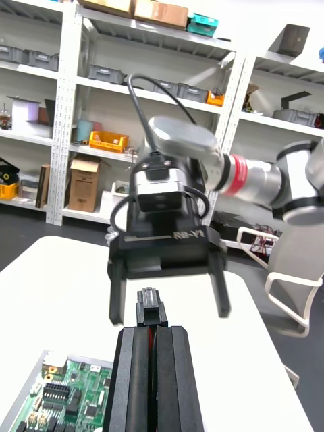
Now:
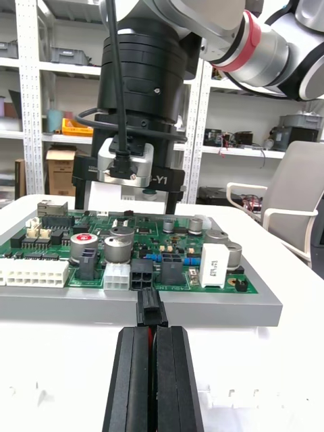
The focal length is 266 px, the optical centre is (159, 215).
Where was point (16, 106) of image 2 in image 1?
[49, 113]
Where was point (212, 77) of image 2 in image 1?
[243, 110]
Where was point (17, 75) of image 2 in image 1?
[55, 85]
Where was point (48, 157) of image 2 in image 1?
[72, 166]
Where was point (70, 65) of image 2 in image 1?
[105, 83]
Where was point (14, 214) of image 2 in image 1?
[29, 268]
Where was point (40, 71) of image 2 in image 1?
[77, 85]
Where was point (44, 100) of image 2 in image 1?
[77, 109]
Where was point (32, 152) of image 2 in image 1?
[58, 159]
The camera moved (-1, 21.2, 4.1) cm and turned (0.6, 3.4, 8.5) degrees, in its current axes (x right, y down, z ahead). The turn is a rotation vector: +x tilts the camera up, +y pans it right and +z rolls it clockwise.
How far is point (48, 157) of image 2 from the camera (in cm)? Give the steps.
In image 1: (72, 166)
Lens distortion: small
Without the rotation = (72, 166) rotated by (-0.6, -3.4, -8.5) degrees = (48, 183)
Disparity in y = 183 − 157 = 26 px
Pixels from centre = 183 − 215 = -32 px
Depth = (focal length × move down − pixels from centre × move ahead) / disparity = (266 × 21.2 − (-32) × 4.1) / 26 = (5639.2 − (-131.2)) / 26 = 5770.4 / 26 = 221.9 cm
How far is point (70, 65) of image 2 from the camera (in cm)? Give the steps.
In image 1: (105, 83)
Lens distortion: small
Without the rotation = (105, 83) rotated by (-0.6, -3.4, -8.5) degrees = (70, 95)
Disparity in y = 95 − 65 = 30 px
Pixels from centre = 95 − 215 = -120 px
Depth = (focal length × move down − pixels from centre × move ahead) / disparity = (266 × 21.2 − (-120) × 4.1) / 30 = (5639.2 − (-492)) / 30 = 6131.2 / 30 = 204.4 cm
